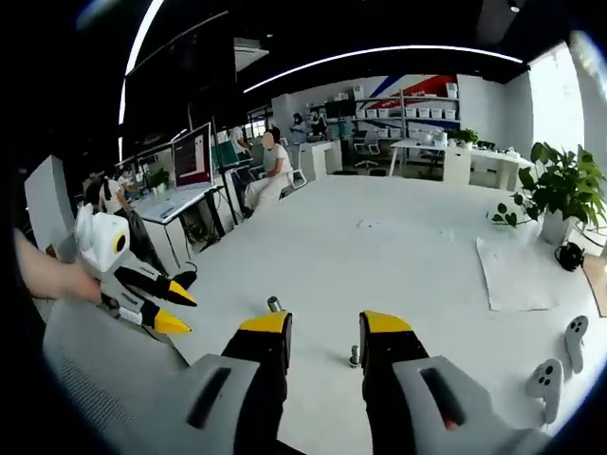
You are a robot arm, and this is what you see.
lens-to-point [407, 206] distance ... 723 mm
depth reading for point [258, 234] ... 683 mm
est. distance point [258, 234] to point [387, 290] ... 477 mm
nearest to cam (point [387, 290]|point [352, 167]) ... point [387, 290]
deeper object, point [240, 245] vs point [264, 325] ... point [240, 245]
range point [240, 245] to point [152, 210] ... 479 mm
point [152, 210] z-depth ... 641 mm
estimated 3D distance, point [352, 167] to point [407, 206] ... 4242 mm
